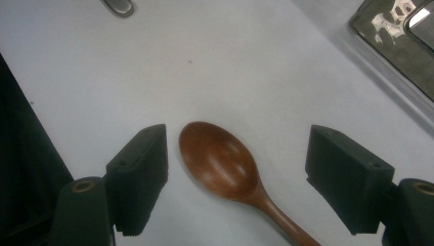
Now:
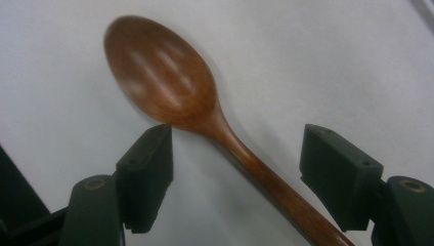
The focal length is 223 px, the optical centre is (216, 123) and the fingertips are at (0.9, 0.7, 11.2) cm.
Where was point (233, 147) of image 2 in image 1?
[274, 214]
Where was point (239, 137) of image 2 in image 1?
[276, 205]
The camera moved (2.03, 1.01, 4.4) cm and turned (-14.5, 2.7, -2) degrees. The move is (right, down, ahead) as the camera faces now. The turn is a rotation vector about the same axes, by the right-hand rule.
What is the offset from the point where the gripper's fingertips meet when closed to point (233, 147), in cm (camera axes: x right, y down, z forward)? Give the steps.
Match in image 1: (274, 214)
Lens distortion: small
Without the rotation = (274, 214) rotated by (14.5, -2.7, 2) degrees = (257, 154)
Shift in x = 257 - 233 = 24 px
Pixels from centre = 257 - 216 = 41 px
Depth = (focal length × move right - pixels from centre × move ahead) / shift = (223 × 2.03 - 41 × 4.4) / 24 = (452.69 - 180.4) / 24 = 272.29 / 24 = 11.3 cm
Right of the camera = (x - centre x) × depth / focal length = (233 - 216) × 11.3 / 223 = 0.9 cm
Down from the camera = (y - centre y) × depth / focal length = (147 - 123) × 11.3 / 223 = 1.2 cm
From the fingertips = (right, down, depth) - fingertips = (0.9, 1.2, 11.3) - (0.9, 0.7, 11.2) = (0.0, 0.5, 0.1) cm
Between the fingers? yes
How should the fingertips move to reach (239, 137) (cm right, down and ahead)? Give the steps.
Match in image 1: (276, 205)
Lens distortion: small
Without the rotation = (276, 205) rotated by (14.5, -2.7, 2) degrees = (260, 146)
Shift in x = 260 - 239 = 21 px
Pixels from centre = 260 - 216 = 44 px
Depth = (focal length × move right - pixels from centre × move ahead) / shift = (223 × 2.03 - 44 × 4.4) / 21 = (452.69 - 193.6) / 21 = 259.09 / 21 = 12.3 cm
Right of the camera = (x - centre x) × depth / focal length = (239 - 216) × 12.3 / 223 = 1.3 cm
Down from the camera = (y - centre y) × depth / focal length = (137 - 123) × 12.3 / 223 = 0.8 cm
From the fingertips = (right, down, depth) - fingertips = (1.3, 0.8, 12.3) - (0.9, 0.7, 11.2) = (0.4, 0.1, 1.1) cm
Between the fingers? maybe
